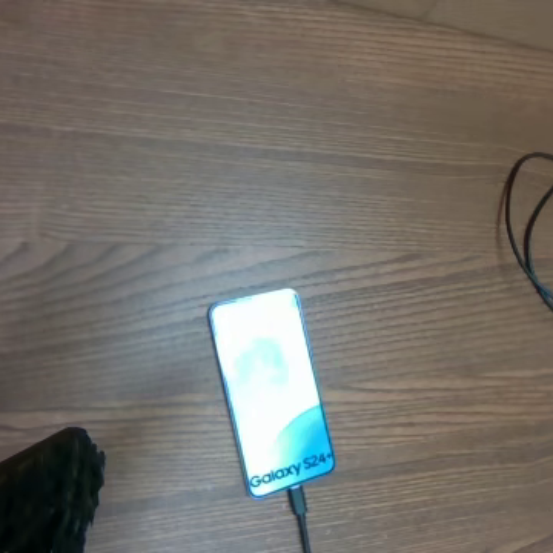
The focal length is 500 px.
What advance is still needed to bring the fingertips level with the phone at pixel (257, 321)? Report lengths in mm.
284
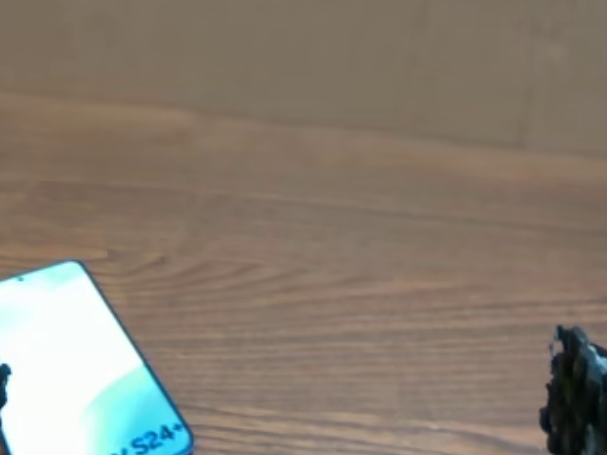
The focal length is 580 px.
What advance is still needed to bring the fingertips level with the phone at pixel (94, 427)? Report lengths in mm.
117
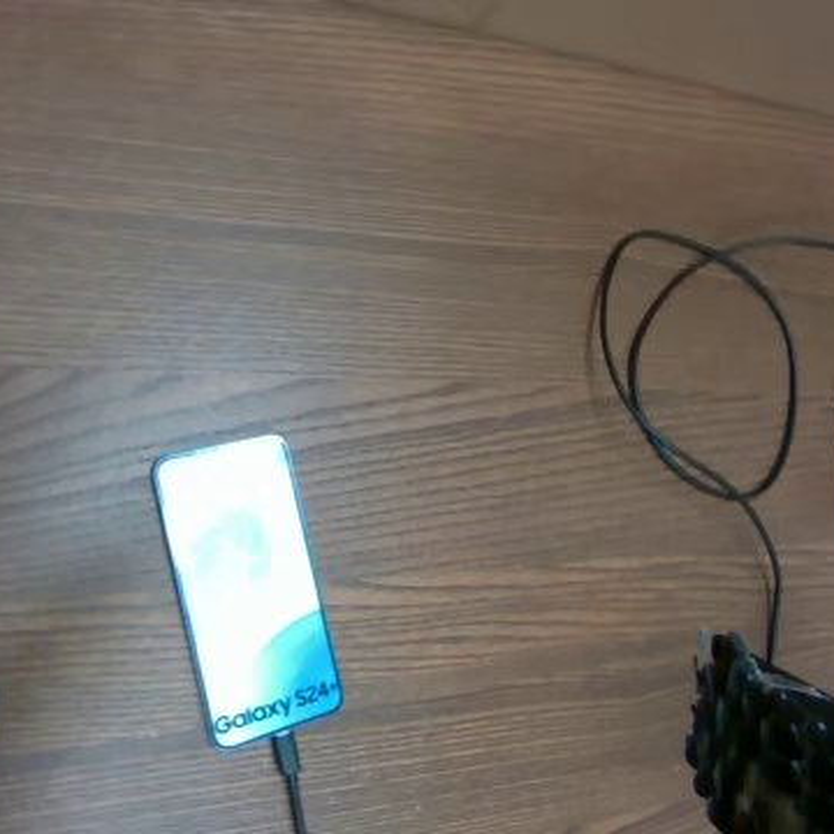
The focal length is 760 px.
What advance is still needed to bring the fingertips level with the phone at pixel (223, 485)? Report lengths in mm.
284
